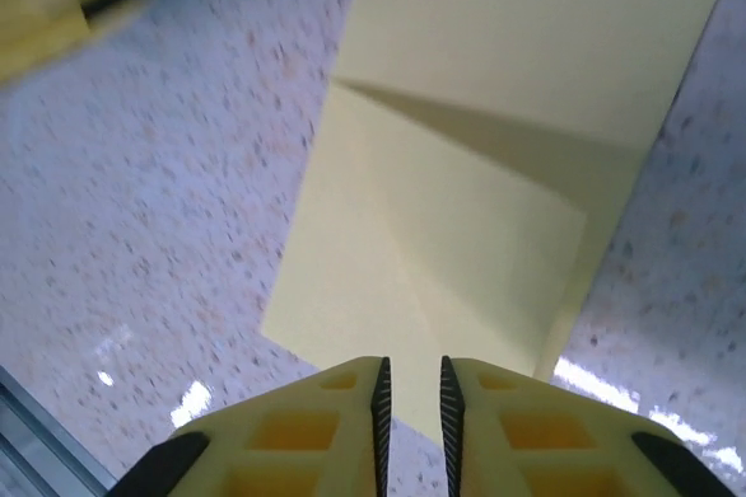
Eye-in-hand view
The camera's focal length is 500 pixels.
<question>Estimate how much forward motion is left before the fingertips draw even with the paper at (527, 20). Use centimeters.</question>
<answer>6.9 centimeters</answer>
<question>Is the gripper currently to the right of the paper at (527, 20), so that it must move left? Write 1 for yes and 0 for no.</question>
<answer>0</answer>
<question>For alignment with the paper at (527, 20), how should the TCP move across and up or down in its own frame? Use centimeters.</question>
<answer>2.9 centimeters right, 5.6 centimeters up</answer>
